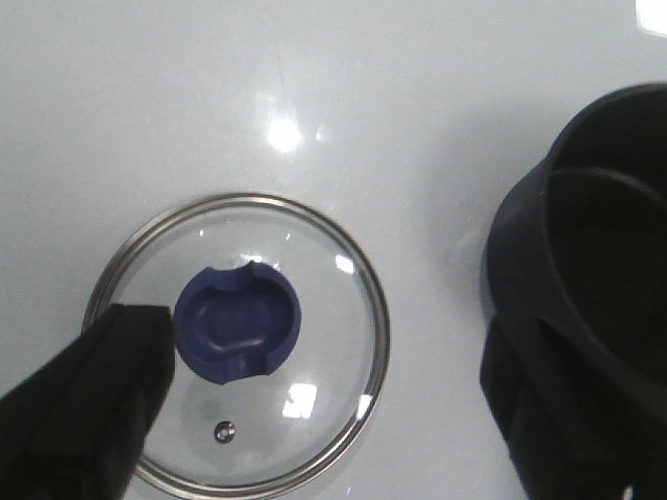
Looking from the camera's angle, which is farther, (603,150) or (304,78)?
(304,78)

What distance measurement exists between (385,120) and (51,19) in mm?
243

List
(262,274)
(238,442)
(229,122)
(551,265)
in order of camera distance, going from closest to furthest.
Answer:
(551,265) → (262,274) → (238,442) → (229,122)

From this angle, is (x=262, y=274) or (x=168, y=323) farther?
(x=262, y=274)

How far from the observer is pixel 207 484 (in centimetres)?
27.5

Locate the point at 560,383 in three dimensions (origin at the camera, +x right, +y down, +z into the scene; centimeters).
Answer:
(3.7, 2.5, 8.4)

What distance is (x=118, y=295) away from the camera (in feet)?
1.00

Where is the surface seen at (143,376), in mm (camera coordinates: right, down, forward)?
(-32, 25, 85)

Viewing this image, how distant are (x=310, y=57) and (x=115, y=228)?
0.589 ft

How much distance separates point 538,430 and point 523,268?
0.648 feet

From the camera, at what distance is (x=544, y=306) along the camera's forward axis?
0.25 m

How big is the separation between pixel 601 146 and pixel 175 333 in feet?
0.91

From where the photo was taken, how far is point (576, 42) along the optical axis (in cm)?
40.1

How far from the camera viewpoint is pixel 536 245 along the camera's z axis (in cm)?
24.9

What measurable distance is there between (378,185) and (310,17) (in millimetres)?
143

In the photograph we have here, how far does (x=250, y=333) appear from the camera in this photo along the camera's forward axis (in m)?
0.25

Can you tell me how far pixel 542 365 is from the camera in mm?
88

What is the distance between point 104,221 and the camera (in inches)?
12.48

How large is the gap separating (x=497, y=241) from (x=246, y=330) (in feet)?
0.53

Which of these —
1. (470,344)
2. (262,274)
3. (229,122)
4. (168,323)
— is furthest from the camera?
(229,122)

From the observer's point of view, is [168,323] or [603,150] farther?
[603,150]

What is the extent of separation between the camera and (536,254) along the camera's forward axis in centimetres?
24.9

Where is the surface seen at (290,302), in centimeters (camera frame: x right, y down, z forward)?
(-2.2, 3.8, 25.5)
